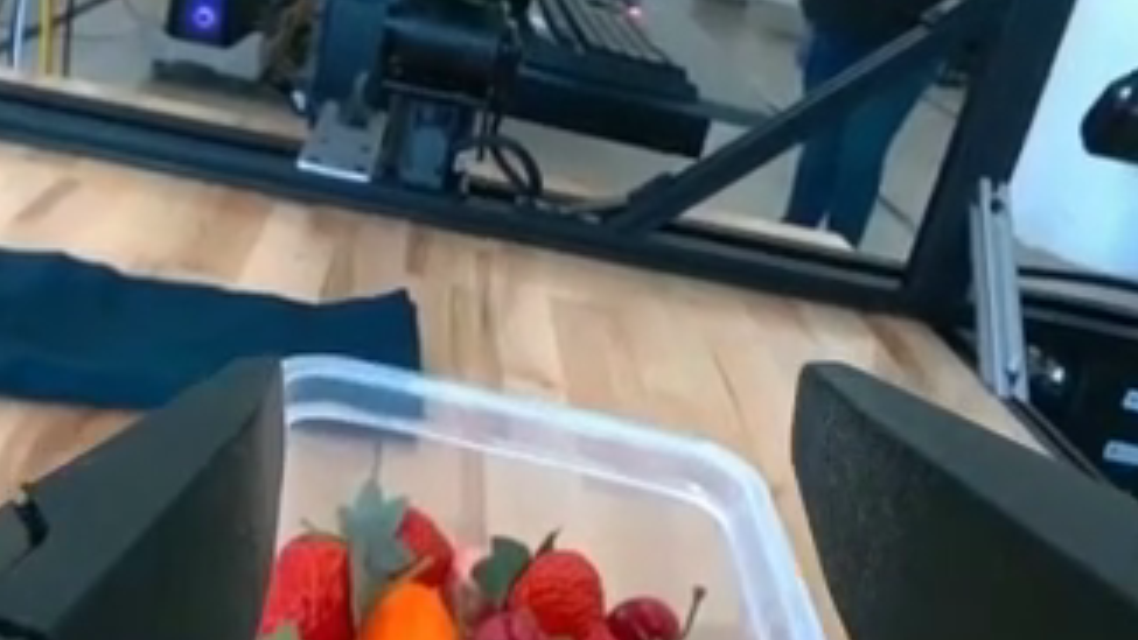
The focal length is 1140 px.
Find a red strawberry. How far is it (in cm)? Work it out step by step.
Position in the image: (558, 585)
Edge pixels: (528, 568), (601, 621)
Apparent size = √((601 - 528)² + (621 - 568)²) = 90 px
Actual size ≈ 2.6 cm
Depth = focal length × actual size / apparent size = 1140 × 2.6 / 90 = 32.9 cm
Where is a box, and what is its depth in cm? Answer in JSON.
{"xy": [519, 466], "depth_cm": 40.1}
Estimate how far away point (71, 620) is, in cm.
6.1
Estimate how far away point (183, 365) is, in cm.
48.9
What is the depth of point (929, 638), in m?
0.082
